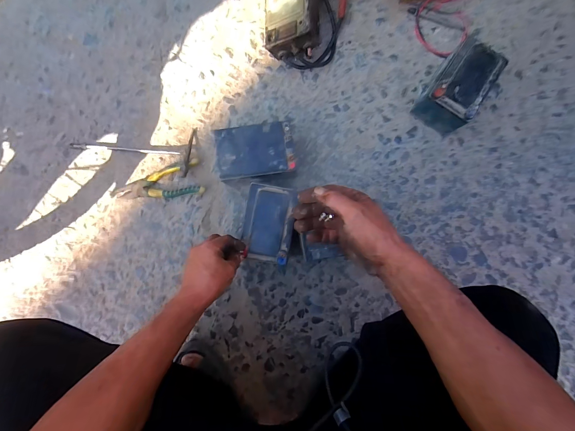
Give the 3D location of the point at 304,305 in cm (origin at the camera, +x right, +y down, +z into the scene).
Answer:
(3.7, 20.2, 59.6)

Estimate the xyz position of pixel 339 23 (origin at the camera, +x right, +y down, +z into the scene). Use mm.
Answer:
(117, -434, 603)

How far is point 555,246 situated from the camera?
618 millimetres

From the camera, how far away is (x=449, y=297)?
274 mm

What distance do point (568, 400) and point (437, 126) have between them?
0.51 m

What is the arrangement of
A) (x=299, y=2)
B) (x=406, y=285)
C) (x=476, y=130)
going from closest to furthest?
1. (x=406, y=285)
2. (x=299, y=2)
3. (x=476, y=130)

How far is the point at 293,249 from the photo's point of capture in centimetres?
59.4

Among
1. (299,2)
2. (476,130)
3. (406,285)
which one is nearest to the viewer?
(406,285)

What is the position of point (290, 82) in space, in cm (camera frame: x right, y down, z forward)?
(0.7, -30.5, 60.9)

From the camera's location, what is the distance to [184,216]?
0.60 metres

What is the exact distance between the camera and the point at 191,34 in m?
0.62

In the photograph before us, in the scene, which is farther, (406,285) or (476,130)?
(476,130)

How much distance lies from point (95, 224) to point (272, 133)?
45.4 centimetres

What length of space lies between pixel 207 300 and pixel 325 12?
0.65m

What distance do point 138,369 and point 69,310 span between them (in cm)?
45.4

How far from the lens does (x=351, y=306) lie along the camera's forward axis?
59.5 cm

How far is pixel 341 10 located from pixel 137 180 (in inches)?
23.49

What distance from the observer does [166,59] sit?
61.4 cm

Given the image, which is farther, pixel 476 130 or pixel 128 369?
pixel 476 130

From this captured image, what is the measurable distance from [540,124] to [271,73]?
0.62 m

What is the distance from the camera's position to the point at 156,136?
1.995ft

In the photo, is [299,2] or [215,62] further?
[215,62]

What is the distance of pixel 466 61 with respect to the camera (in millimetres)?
521
